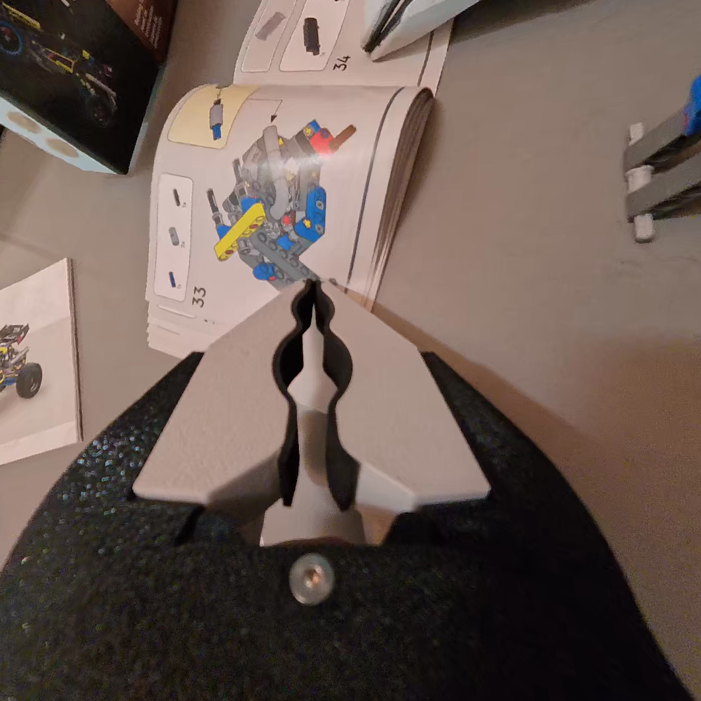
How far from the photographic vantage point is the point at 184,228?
15.7cm

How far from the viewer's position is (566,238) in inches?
5.22

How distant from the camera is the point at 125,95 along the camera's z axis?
0.18 m

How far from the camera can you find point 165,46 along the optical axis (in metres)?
0.20

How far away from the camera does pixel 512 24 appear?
14.5 cm

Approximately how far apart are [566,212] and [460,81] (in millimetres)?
70

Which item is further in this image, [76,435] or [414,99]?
[76,435]

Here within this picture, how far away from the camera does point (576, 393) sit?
127mm

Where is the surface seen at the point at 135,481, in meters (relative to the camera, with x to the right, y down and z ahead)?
(-0.039, 0.023, 0.065)

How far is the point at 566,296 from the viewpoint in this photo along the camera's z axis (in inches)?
5.15

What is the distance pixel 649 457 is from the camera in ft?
0.40

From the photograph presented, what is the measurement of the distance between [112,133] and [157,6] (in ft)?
0.27

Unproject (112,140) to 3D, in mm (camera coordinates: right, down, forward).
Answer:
(-127, -112, 177)

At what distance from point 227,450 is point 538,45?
181 millimetres

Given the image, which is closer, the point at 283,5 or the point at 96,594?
the point at 96,594

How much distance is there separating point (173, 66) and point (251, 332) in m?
0.20

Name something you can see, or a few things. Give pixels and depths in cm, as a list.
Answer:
- open instruction booklet [255, 185]: 14.3 cm
- grey table [520, 311]: 13.4 cm
- partly built grey-and-blue model [698, 157]: 10.4 cm
